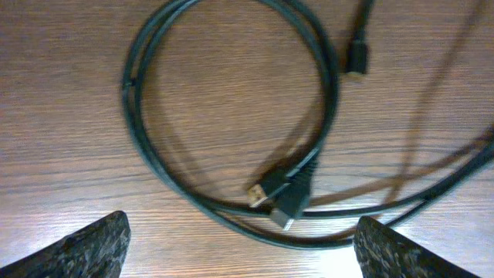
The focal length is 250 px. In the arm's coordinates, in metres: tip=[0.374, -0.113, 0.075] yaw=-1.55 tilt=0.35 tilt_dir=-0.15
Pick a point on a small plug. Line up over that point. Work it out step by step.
Small plug: at (273, 182)
Going straight down, the gripper lands at: (239, 173)
Offset right in the picture ≈ 0.023 m
Offset up in the picture ≈ -0.003 m
Picture right, in the arm's axes = (cos(yaw), sin(yaw)) = (cos(-1.55), sin(-1.55)) = (0.021, -1.000)
Picture up, in the arm's axes = (-sin(yaw), cos(yaw)) = (1.000, 0.021)
Move = offset right * picture right + offset up * picture up = 0.023 * (0.021, -1.000) + (-0.003) * (1.000, 0.021) = (-0.003, -0.023) m
New position = tip + move = (0.374, -0.113) + (-0.003, -0.023) = (0.371, -0.136) m
Distance to move = sqrt((-0.003)^2 + (-0.023)^2) = 0.023 m
Already lined up (within 0.02 m)? 0.023 >= 0.02, so no
